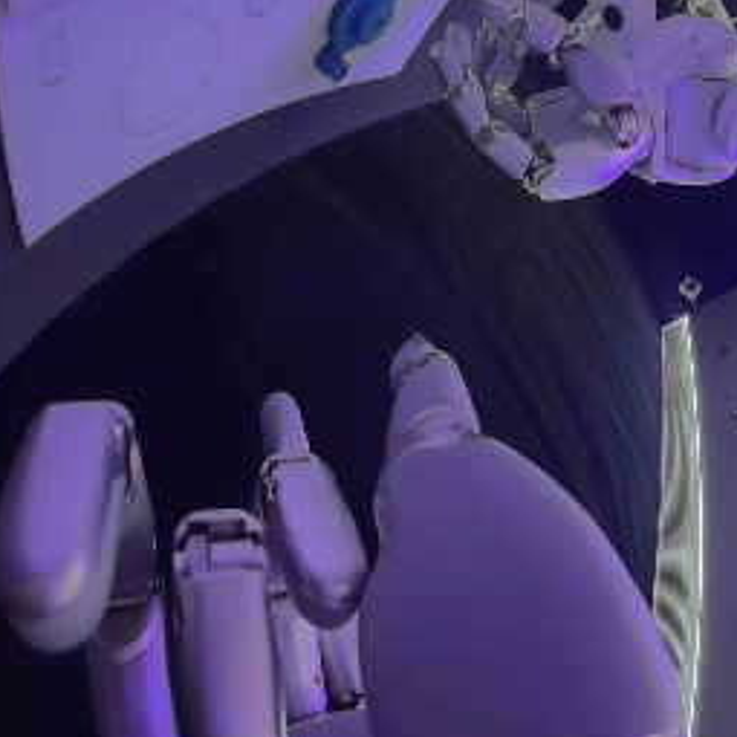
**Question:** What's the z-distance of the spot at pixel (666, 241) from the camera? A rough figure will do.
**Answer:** 247cm

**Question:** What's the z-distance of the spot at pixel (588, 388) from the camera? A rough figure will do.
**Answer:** 130cm

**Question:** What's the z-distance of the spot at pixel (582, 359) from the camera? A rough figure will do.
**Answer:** 135cm

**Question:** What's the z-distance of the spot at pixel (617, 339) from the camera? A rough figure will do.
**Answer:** 174cm

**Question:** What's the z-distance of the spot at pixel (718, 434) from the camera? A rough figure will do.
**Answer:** 160cm

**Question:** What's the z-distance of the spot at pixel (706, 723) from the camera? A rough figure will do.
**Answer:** 75cm

